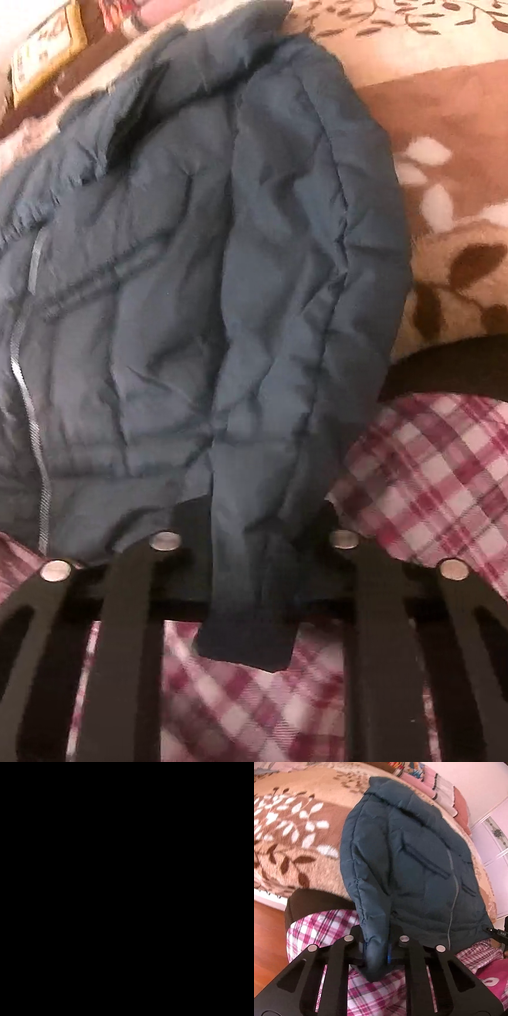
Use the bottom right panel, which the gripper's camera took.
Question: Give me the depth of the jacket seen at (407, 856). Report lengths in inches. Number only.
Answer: 7.1

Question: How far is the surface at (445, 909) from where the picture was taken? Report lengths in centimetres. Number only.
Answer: 19.7

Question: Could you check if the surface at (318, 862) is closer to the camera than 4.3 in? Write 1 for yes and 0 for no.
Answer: 0

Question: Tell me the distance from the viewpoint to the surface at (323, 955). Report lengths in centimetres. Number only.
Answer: 6.5

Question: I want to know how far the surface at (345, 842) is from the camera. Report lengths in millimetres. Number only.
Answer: 129

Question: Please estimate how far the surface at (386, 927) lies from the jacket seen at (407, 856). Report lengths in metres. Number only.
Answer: 0.126

